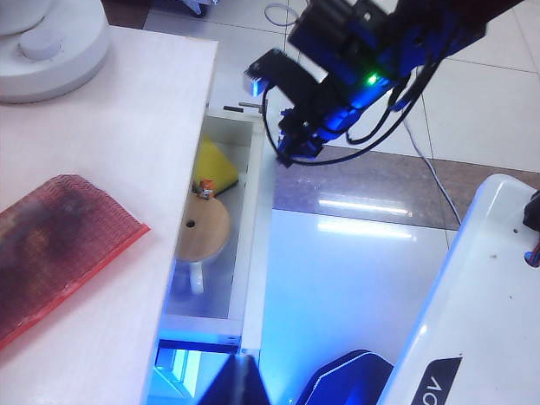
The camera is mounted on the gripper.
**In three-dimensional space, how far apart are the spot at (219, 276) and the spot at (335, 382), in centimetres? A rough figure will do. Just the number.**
66

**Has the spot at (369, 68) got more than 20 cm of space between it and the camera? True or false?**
True

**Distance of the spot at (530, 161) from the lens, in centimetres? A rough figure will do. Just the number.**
158

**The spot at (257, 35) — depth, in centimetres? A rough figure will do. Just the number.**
179

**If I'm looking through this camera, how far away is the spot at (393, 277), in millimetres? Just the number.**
1246

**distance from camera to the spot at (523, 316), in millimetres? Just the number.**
448

